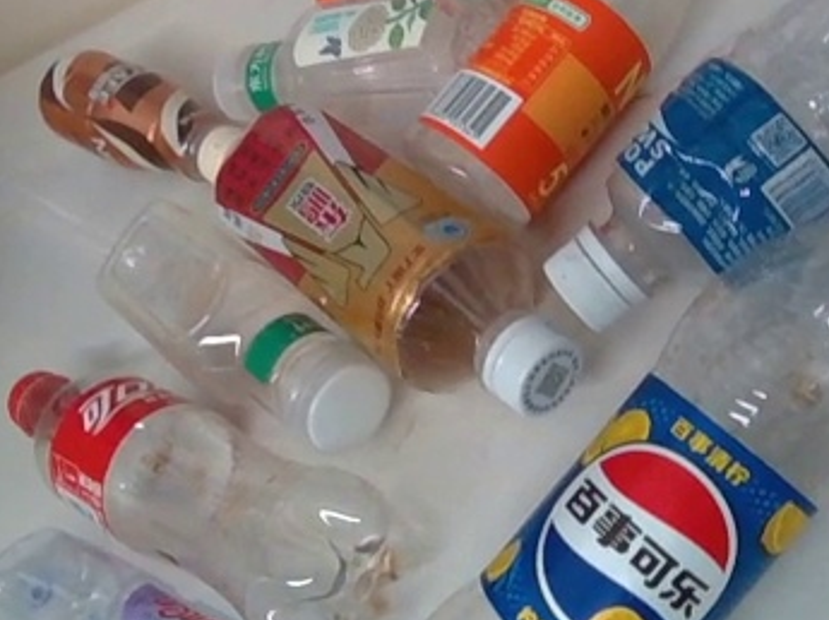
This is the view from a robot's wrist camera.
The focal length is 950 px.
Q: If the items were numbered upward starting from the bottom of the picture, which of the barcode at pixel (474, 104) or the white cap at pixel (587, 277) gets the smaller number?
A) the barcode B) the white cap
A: B) the white cap
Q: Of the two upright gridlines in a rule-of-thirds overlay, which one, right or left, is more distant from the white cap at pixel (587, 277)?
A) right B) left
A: B) left
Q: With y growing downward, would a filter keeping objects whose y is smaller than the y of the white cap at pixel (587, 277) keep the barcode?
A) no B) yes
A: B) yes
